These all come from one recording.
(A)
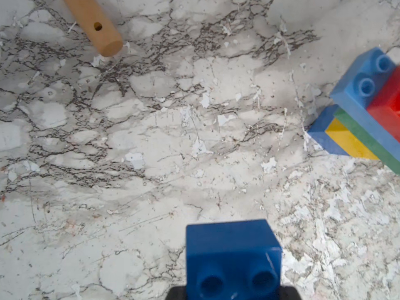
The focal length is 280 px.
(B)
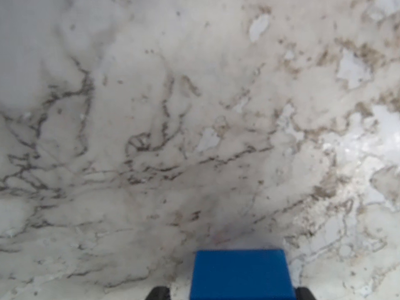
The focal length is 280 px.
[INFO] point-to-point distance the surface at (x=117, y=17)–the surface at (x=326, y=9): 5.7 centimeters
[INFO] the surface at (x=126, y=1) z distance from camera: 7.6 centimeters
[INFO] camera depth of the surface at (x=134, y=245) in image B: 10.5 centimeters
